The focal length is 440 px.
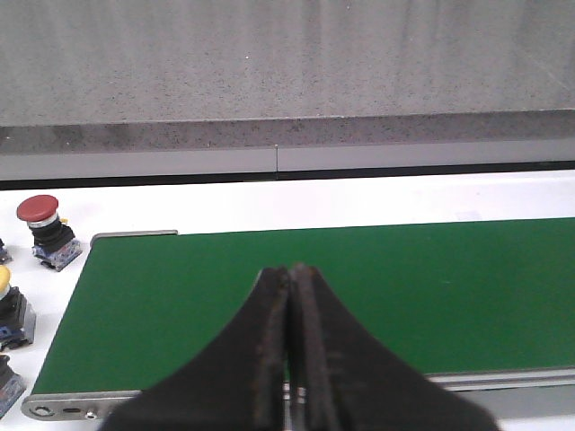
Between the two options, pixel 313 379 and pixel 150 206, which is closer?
pixel 313 379

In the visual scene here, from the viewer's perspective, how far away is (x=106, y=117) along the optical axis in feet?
1.74

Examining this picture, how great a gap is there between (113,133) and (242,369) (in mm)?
516

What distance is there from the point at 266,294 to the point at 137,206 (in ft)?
1.60

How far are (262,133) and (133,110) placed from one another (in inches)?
6.33

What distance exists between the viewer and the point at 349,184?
1.890 feet

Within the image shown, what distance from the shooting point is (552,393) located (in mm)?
355

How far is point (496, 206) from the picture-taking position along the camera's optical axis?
0.54 m

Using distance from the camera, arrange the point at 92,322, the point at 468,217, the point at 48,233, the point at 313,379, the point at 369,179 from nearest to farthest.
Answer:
the point at 313,379 → the point at 92,322 → the point at 48,233 → the point at 468,217 → the point at 369,179

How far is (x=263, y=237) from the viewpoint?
1.334ft

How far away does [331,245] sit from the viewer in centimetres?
39.7

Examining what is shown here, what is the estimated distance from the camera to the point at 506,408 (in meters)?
0.35

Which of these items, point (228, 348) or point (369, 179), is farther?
point (369, 179)

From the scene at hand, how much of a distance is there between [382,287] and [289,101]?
0.29 metres

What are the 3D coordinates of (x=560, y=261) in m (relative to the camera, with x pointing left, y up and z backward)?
(-0.229, -0.056, -0.374)

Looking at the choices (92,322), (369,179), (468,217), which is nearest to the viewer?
(92,322)

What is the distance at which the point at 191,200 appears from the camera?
0.56 metres

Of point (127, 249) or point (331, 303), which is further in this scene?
point (127, 249)

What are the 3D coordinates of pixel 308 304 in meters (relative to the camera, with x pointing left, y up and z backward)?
(-0.004, -0.023, -0.094)

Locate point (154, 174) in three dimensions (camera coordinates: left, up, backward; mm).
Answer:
(177, 28, -587)

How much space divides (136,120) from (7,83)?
0.733 ft

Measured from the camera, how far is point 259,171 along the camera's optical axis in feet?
1.94

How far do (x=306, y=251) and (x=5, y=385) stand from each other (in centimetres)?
26.2
